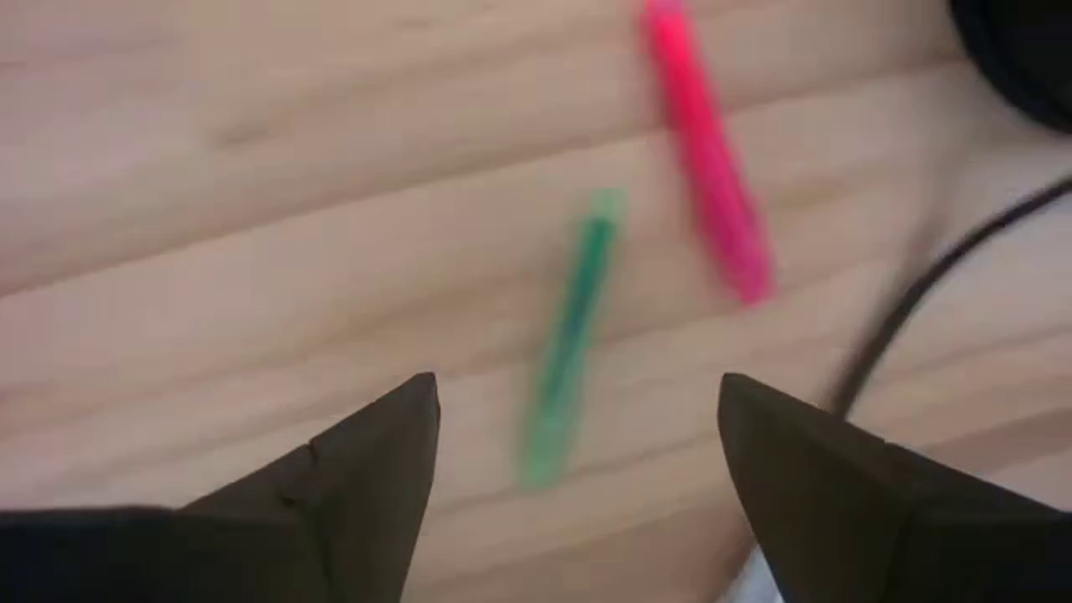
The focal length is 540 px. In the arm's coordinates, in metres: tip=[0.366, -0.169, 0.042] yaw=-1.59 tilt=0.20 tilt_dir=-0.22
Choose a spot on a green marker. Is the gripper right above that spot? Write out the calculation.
Green marker: at (570, 342)
Where the gripper would land: (560, 342)
Gap right in the image: about 0.003 m
Gap up in the image: about 0.000 m
Image right, in the arm's axes = (cos(yaw), sin(yaw)) = (cos(-1.59), sin(-1.59)) = (-0.019, -1.000)
Image up, in the arm's axes = (-sin(yaw), cos(yaw)) = (1.000, -0.019)
Move = gap right * image right + gap up * image up = 0.003 * (-0.019, -1.000) + 0.000 * (1.000, -0.019) = (0.000, -0.003) m
Goal = tip + move = (0.366, -0.169) + (0.000, -0.003) = (0.366, -0.172) m
Length of the move = sqrt(0.000^2 + (-0.003)^2) = 0.003 m
Lined up (within 0.02 m)? 0.003 < 0.02, so yes
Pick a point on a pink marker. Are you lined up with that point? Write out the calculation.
Pink marker: at (707, 153)
Where the gripper would land: (560, 342)
Gap right in the image: about 0.040 m
Gap up in the image: about 0.054 m
Image right, in the arm's axes = (cos(yaw), sin(yaw)) = (cos(-1.59), sin(-1.59)) = (-0.019, -1.000)
Image up, in the arm's axes = (-sin(yaw), cos(yaw)) = (1.000, -0.019)
Move = gap right * image right + gap up * image up = 0.040 * (-0.019, -1.000) + 0.054 * (1.000, -0.019) = (0.053, -0.041) m
Goal = tip + move = (0.366, -0.169) + (0.053, -0.041) = (0.419, -0.210) m
Length of the move = sqrt(0.053^2 + (-0.041)^2) = 0.067 m
Lined up (within 0.02 m)? 0.067 >= 0.02, so no
